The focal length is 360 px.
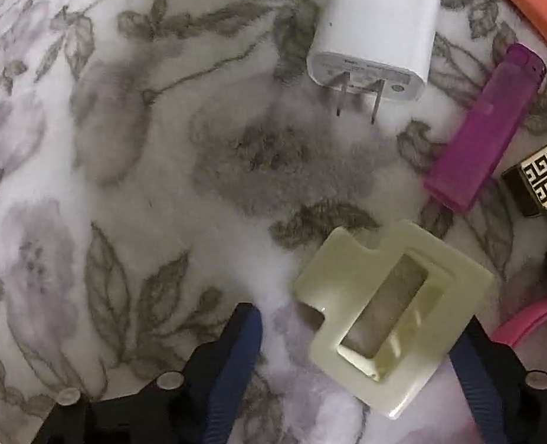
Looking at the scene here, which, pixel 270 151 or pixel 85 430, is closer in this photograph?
pixel 85 430

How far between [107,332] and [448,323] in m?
0.13

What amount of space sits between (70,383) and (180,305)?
0.07m

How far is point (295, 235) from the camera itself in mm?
126

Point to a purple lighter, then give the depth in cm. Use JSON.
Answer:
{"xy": [487, 124], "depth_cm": 11.1}

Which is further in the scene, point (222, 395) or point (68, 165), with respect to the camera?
point (68, 165)

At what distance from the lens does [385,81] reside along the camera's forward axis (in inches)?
4.51

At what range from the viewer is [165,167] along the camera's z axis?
0.453ft

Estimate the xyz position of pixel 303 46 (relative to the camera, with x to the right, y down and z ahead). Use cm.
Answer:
(0.9, -7.1, 13.6)

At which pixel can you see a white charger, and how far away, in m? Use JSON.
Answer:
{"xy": [375, 36], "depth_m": 0.106}

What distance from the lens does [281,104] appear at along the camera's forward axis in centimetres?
13.4

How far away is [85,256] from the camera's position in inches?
5.51

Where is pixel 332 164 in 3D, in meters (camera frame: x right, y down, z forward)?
(0.021, -0.021, 0.128)

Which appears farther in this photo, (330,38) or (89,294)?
(89,294)

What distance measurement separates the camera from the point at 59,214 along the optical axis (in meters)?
0.14

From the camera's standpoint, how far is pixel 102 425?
0.225 feet

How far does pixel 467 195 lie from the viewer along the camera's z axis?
11.1cm

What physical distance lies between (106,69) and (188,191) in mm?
79

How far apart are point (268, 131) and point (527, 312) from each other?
11.6cm
